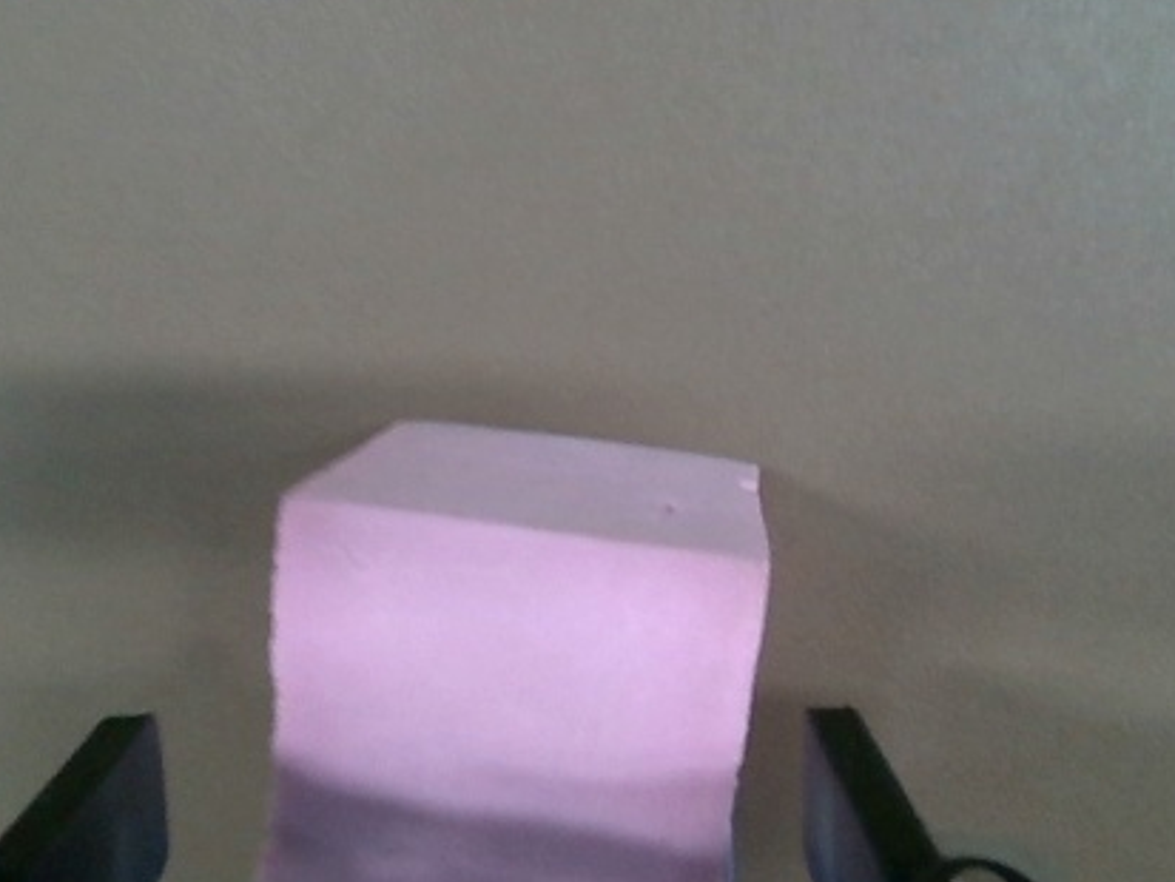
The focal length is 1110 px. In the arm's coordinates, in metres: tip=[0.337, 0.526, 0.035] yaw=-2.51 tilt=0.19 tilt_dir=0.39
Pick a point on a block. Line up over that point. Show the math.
Block: at (516, 618)
Going straight down, the gripper lands at: (486, 726)
Error right in the picture ~ 0.010 m
Error up in the picture ~ 0.026 m
Picture right, in the arm's axes = (cos(yaw), sin(yaw)) = (cos(-2.51), sin(-2.51)) = (-0.807, -0.590)
Picture up, in the arm's axes = (-sin(yaw), cos(yaw)) = (0.590, -0.807)
Move = error right * picture right + error up * picture up = 0.010 * (-0.807, -0.590) + 0.026 * (0.590, -0.807) = (0.007, -0.027) m
Goal = tip + move = (0.337, 0.526) + (0.007, -0.027) = (0.344, 0.499) m
Distance to move = sqrt(0.007**2 + (-0.027)**2) = 0.028 m
Lined up to begin with (within 0.02 m)? 0.028 >= 0.02, so no
